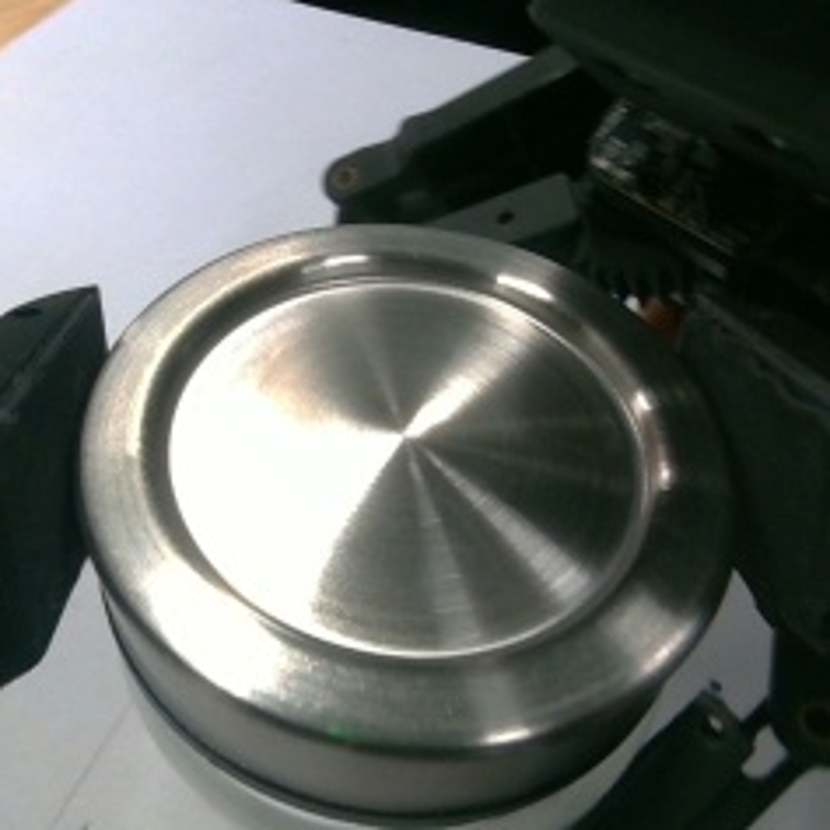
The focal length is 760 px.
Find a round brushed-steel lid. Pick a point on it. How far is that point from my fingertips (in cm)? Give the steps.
Where the fingertips would meet: pixel (377, 377), depth: about 10.8 cm
Round brushed-steel lid: pixel (400, 471), depth: about 8.1 cm
Forward = object depth - fingertip depth = 8.1 - 10.8 = -2.7 cm
Right of the fingertips: about 0.1 cm
Down from the fingertips: about 1.1 cm
Distance = sqrt(forward^2 + right^2 + down^2) = sqrt((-2.7)^2 + 0.1^2 + 1.1^2) = 2.9 cm
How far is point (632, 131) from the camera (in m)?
0.108
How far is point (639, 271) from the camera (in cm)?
11.2
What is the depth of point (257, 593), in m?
0.072
